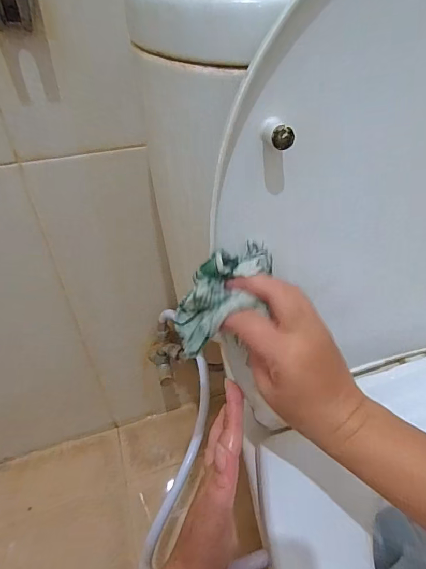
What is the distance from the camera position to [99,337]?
642mm

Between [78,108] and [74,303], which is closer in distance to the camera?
[78,108]

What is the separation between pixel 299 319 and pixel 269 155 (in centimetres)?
12.0

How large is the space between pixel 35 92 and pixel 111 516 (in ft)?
2.200

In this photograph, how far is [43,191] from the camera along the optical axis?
0.486 m

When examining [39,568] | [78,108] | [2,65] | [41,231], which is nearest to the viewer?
[2,65]

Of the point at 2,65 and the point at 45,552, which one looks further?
the point at 45,552

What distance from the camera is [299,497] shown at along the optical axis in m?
0.354

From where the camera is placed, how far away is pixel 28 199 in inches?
19.24

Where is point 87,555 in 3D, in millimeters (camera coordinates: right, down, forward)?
(-199, 433, 687)

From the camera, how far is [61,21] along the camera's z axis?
1.262 ft

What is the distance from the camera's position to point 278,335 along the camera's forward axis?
0.273 m

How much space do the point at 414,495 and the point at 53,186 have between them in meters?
0.464

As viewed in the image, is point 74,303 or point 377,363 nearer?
point 377,363

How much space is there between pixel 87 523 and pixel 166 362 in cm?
29.9

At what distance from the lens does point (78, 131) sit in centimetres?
45.3

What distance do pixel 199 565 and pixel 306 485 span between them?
0.394ft

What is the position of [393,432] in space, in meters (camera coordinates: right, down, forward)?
(0.123, 0.100, 0.269)

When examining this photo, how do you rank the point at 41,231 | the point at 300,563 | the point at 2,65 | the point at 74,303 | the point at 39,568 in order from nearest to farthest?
1. the point at 300,563
2. the point at 2,65
3. the point at 41,231
4. the point at 74,303
5. the point at 39,568

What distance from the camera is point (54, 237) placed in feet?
1.720

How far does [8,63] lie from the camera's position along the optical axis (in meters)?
0.396

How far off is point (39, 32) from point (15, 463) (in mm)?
727

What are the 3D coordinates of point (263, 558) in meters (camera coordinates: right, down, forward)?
(0.043, 0.227, 0.344)
